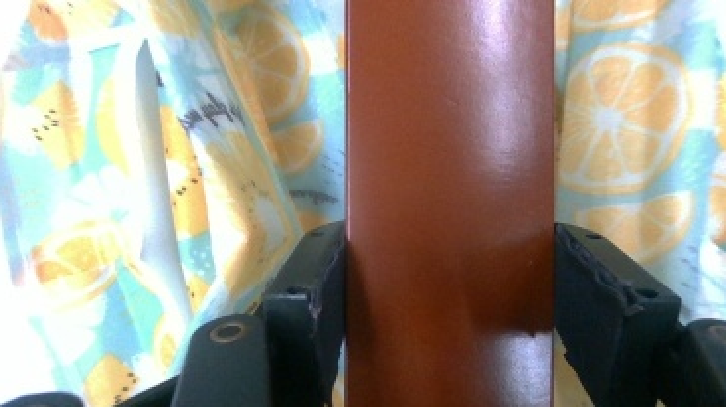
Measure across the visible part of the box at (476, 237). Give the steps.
Actual size: about 4.1 cm
Endpoints: (351, 237), (552, 237)
Apparent size = 552 - 351 = 201 px
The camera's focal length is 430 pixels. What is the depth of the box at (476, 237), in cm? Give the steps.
Depth = focal length * actual size / apparent size = 430 * 4.1 / 201 = 8.8 cm
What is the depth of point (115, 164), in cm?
15.3
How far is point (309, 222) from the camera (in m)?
0.174
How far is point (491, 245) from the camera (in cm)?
8.6
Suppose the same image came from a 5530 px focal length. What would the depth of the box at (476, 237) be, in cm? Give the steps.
Depth = focal length * actual size / apparent size = 5530 * 4.1 / 201 = 112.8 cm
